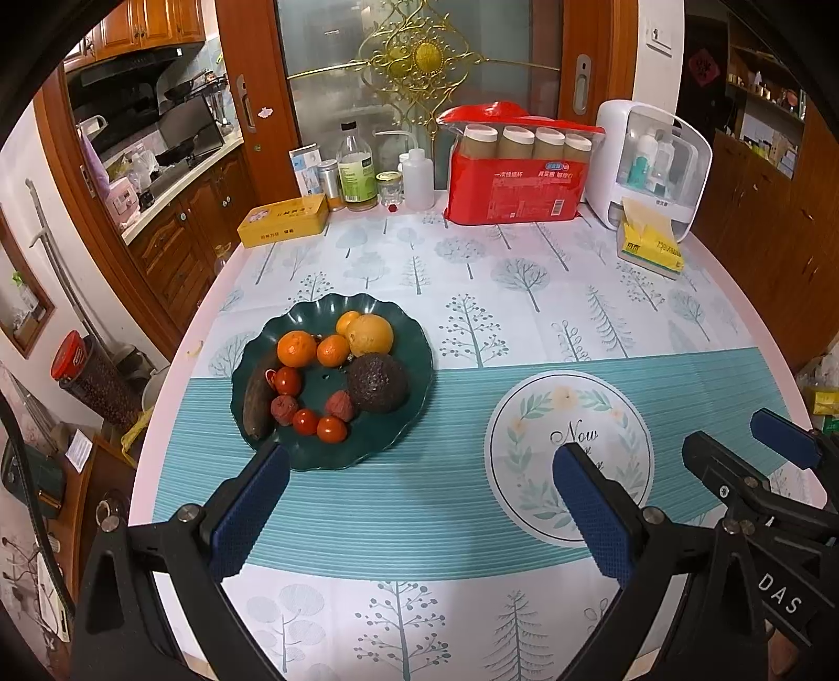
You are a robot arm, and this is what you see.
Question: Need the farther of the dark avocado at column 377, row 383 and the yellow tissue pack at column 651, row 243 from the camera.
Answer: the yellow tissue pack

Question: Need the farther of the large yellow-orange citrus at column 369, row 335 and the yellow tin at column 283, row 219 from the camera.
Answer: the yellow tin

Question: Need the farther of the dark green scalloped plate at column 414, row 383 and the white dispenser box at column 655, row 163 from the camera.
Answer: the white dispenser box

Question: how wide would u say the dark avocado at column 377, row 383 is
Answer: 6.1 cm

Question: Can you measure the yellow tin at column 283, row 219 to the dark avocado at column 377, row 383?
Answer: 44.4 cm

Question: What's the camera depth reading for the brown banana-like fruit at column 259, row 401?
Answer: 31.5 cm

